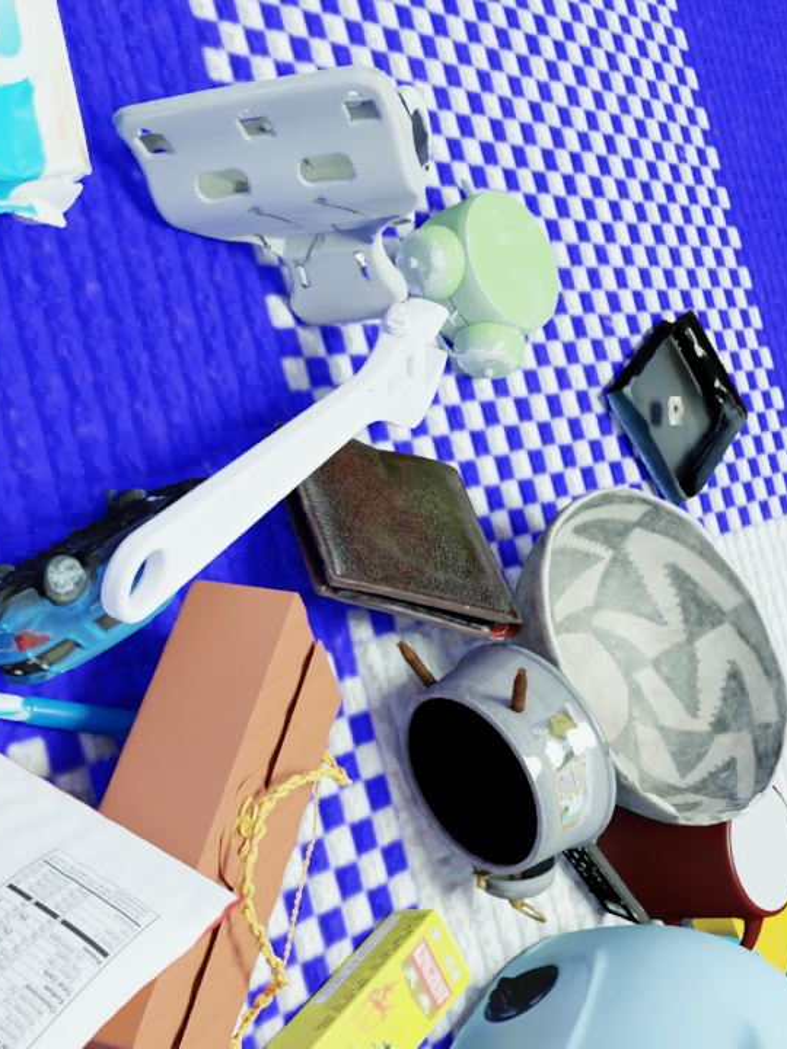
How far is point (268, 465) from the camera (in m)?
0.54
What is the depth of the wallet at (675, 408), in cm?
86.5
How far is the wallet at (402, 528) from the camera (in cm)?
62.3
